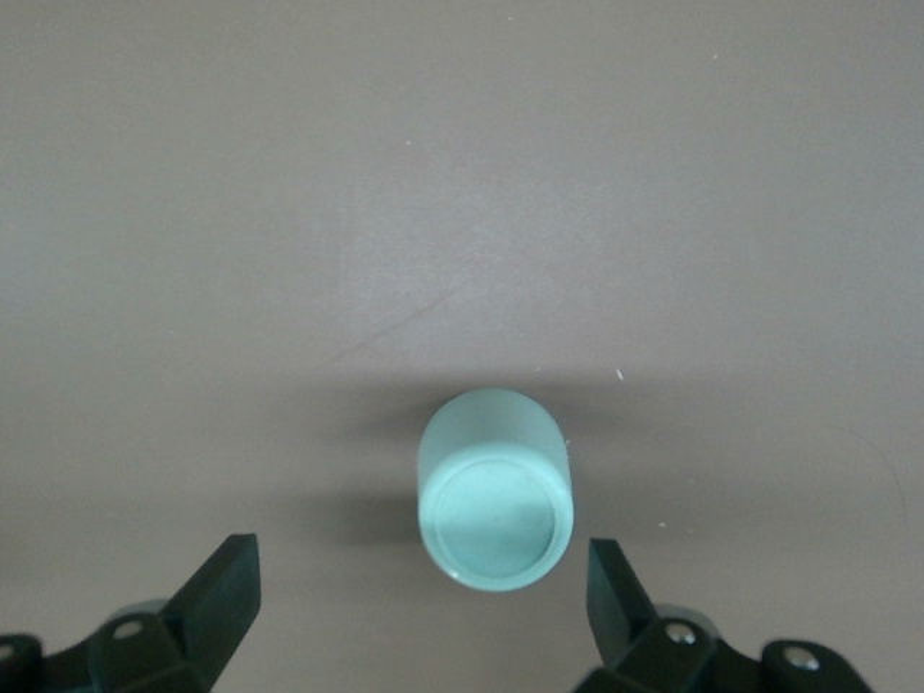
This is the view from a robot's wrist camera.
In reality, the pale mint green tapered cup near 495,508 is 6 centimetres wide.
